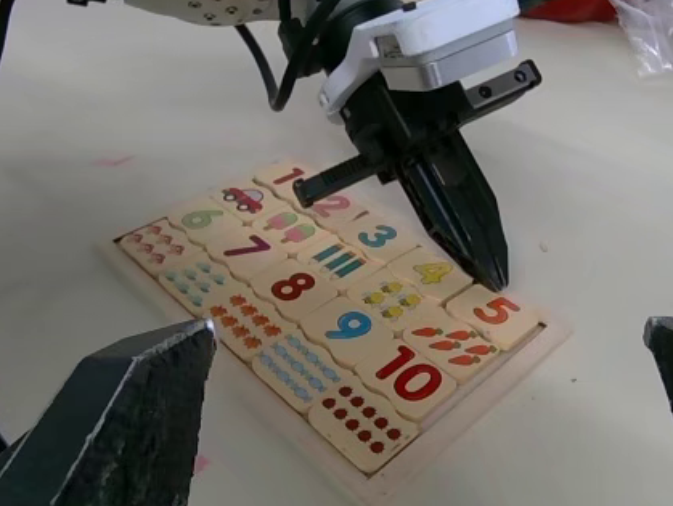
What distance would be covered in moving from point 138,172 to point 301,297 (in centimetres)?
15.1

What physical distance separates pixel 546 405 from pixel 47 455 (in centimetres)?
21.9

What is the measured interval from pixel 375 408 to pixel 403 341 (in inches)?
1.51

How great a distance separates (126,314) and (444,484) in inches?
6.32

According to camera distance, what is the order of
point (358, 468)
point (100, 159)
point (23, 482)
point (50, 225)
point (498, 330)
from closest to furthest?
point (23, 482) < point (358, 468) < point (498, 330) < point (50, 225) < point (100, 159)

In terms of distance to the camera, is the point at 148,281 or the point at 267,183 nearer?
the point at 148,281

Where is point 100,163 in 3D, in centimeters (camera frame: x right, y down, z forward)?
(-14.2, -5.3, 38.8)

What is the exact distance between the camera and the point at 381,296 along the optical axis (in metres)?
0.290

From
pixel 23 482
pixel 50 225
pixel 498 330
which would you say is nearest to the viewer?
pixel 23 482

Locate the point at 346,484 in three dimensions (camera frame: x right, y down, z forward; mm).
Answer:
(3, 83, 219)

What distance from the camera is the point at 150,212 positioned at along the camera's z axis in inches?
13.69

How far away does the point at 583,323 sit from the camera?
11.01 inches

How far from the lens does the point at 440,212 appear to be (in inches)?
11.38

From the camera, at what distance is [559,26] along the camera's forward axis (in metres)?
0.563

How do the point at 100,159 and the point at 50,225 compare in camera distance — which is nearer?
the point at 50,225

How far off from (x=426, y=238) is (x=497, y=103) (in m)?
0.078

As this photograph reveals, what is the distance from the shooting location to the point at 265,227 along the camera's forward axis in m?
0.332

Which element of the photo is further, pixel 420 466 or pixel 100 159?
pixel 100 159

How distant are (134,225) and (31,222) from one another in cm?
5.6

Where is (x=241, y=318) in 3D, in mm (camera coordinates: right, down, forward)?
(-42, 30, 280)

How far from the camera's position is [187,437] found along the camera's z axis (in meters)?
0.090

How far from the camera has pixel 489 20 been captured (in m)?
0.222

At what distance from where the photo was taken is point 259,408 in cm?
24.5
